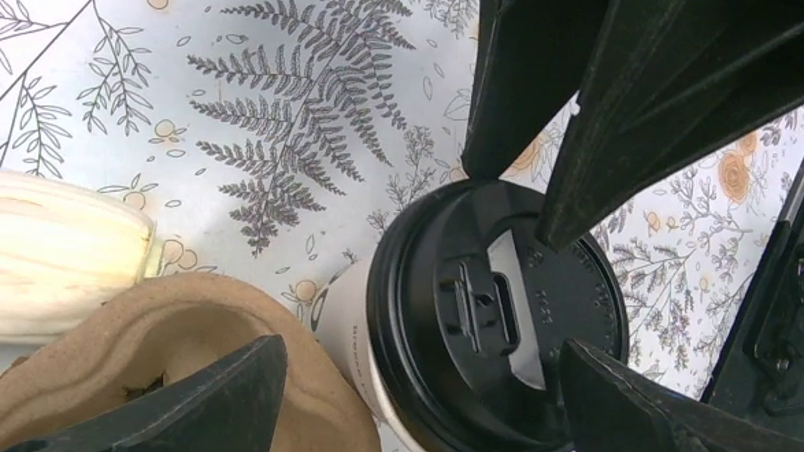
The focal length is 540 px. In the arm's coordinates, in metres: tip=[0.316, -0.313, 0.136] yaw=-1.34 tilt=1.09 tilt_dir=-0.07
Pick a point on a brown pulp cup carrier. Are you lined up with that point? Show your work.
Brown pulp cup carrier: at (169, 328)
Where the gripper would land if lowered vertically: (422, 350)
Offset right in the image ≈ -0.061 m
Offset up in the image ≈ 0.006 m
Image right, in the arm's axes = (cos(yaw), sin(yaw)) = (cos(-1.34), sin(-1.34)) = (0.229, -0.973)
Image up, in the arm's axes = (-sin(yaw), cos(yaw)) = (0.973, 0.229)
Move = offset right · image right + offset up · image up = -0.061 · (0.229, -0.973) + 0.006 · (0.973, 0.229) = (-0.008, 0.061) m
Goal = tip + move = (0.316, -0.313) + (-0.008, 0.061) = (0.308, -0.252) m
Length of the move = √((-0.008)² + 0.061²) = 0.062 m
Lined up (within 0.02 m)? 0.062 ≥ 0.02, so no
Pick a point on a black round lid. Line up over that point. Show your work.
Black round lid: at (475, 304)
Where the gripper would land if lowered vertically: (422, 350)
Offset right in the image ≈ 0.010 m
Offset up in the image ≈ 0.012 m
Image right, in the arm's axes = (cos(yaw), sin(yaw)) = (cos(-1.34), sin(-1.34)) = (0.229, -0.973)
Image up, in the arm's axes = (-sin(yaw), cos(yaw)) = (0.973, 0.229)
Move = offset right · image right + offset up · image up = 0.010 · (0.229, -0.973) + 0.012 · (0.973, 0.229) = (0.014, -0.007) m
Goal = tip + move = (0.316, -0.313) + (0.014, -0.007) = (0.330, -0.320) m
Length of the move = √(0.014² + (-0.007)²) = 0.016 m
Lined up already (within 0.02 m)? 0.016 < 0.02, so yes
